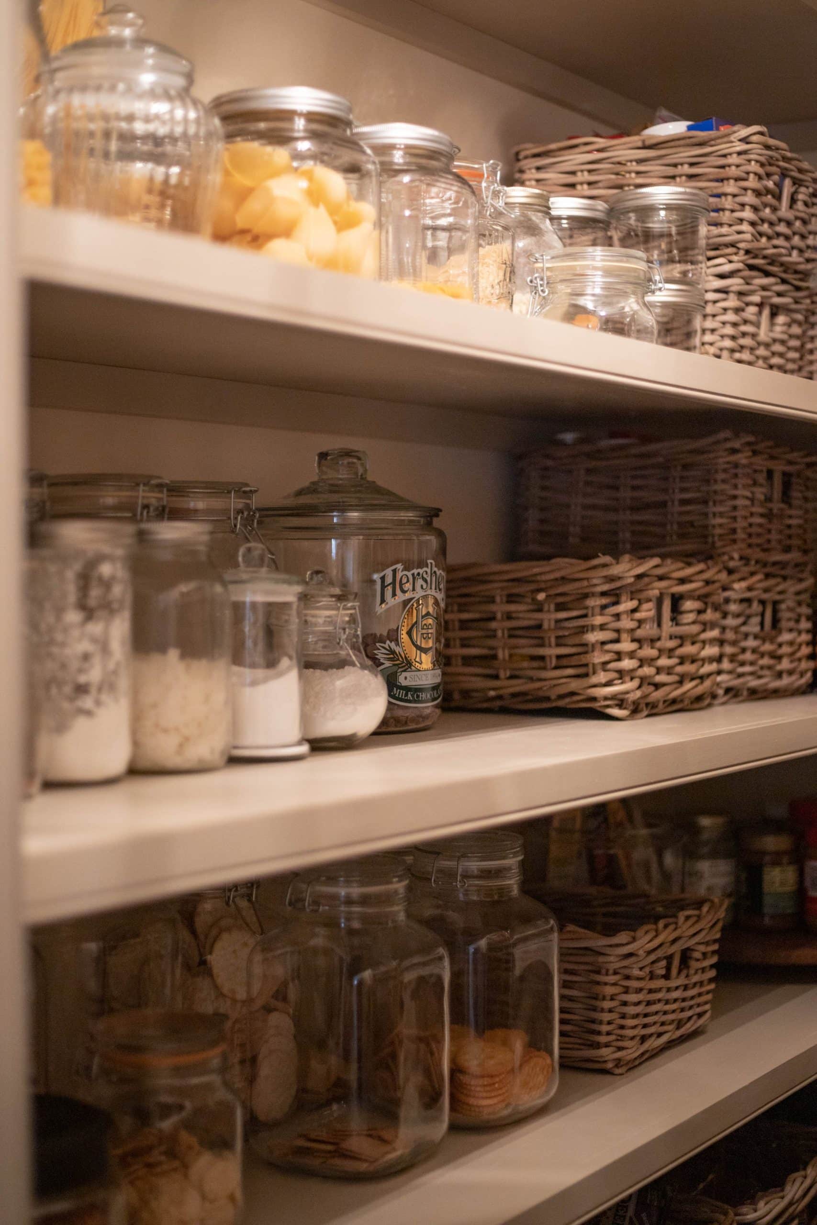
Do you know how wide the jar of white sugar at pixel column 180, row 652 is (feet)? 0.2 feet.
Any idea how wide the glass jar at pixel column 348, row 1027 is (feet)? 0.5 feet.
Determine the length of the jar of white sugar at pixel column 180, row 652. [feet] 0.6 feet.
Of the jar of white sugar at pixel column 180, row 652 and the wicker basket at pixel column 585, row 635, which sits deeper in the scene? The wicker basket.
